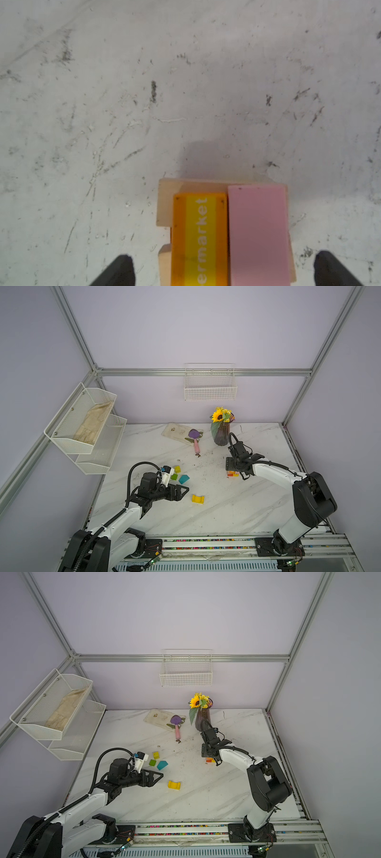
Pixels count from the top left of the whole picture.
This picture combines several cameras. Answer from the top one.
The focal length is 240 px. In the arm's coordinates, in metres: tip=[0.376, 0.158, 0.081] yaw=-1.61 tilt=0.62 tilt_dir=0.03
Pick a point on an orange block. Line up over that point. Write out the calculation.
Orange block: pixel (198, 259)
Where the gripper would land: (221, 241)
Error right in the image ≈ -0.012 m
Error up in the image ≈ -0.008 m
Image right, in the arm's axes = (cos(yaw), sin(yaw)) = (cos(-1.61), sin(-1.61)) = (-0.039, -0.999)
Image up, in the arm's axes = (-sin(yaw), cos(yaw)) = (0.999, -0.039)
Move = error right × image right + error up × image up = -0.012 × (-0.039, -0.999) + (-0.008) × (0.999, -0.039) = (-0.008, 0.012) m
New position = tip + move = (0.376, 0.158) + (-0.008, 0.012) = (0.368, 0.170) m
Distance to move = √((-0.008)² + 0.012²) = 0.014 m
Lined up to begin with (within 0.02 m)? 0.014 < 0.02, so yes
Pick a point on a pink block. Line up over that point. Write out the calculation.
Pink block: pixel (259, 250)
Where the gripper would land: (221, 241)
Error right in the image ≈ 0.020 m
Error up in the image ≈ -0.004 m
Image right, in the arm's axes = (cos(yaw), sin(yaw)) = (cos(-1.61), sin(-1.61)) = (-0.039, -0.999)
Image up, in the arm's axes = (-sin(yaw), cos(yaw)) = (0.999, -0.039)
Move = error right × image right + error up × image up = 0.020 × (-0.039, -0.999) + (-0.004) × (0.999, -0.039) = (-0.005, -0.020) m
New position = tip + move = (0.376, 0.158) + (-0.005, -0.020) = (0.371, 0.138) m
Distance to move = √((-0.005)² + (-0.020)²) = 0.021 m
Lined up to begin with (within 0.02 m)? 0.021 ≥ 0.02, so no
